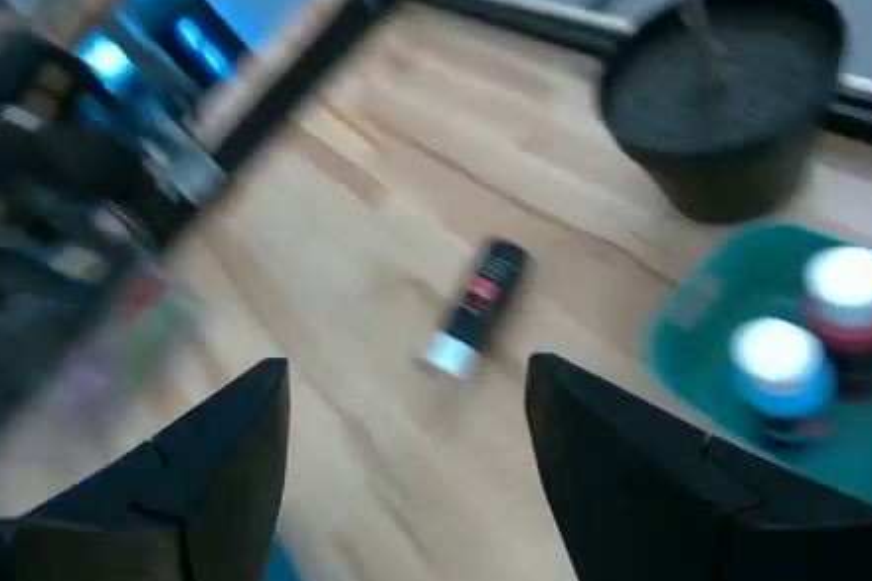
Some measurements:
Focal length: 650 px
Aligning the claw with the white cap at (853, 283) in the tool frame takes 0.182m to the right and 0.032m down.
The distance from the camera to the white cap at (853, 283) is 0.250m.
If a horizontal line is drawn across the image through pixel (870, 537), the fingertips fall above it.
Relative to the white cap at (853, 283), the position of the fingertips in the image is lower.
